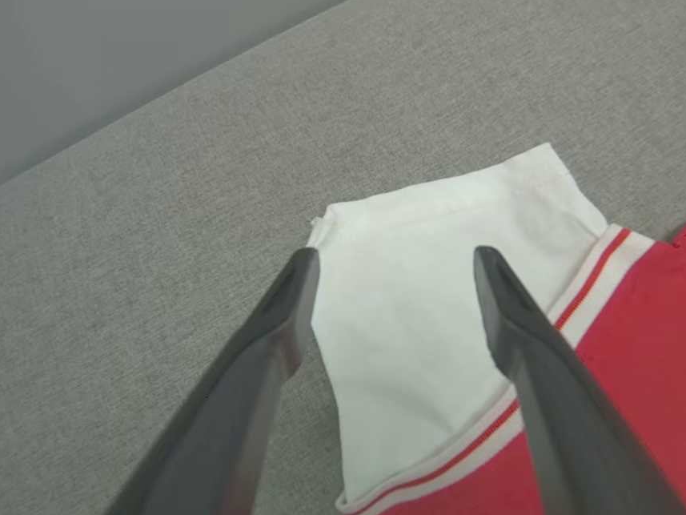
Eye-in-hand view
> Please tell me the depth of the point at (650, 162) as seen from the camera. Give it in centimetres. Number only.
17.3
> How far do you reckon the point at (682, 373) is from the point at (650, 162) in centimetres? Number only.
9.8
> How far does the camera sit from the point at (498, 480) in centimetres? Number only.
15.0
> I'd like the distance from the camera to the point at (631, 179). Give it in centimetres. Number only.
17.2
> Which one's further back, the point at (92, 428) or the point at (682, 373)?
point at (92, 428)
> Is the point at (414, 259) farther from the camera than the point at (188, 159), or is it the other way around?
point at (188, 159)
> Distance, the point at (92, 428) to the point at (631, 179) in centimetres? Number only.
27.2
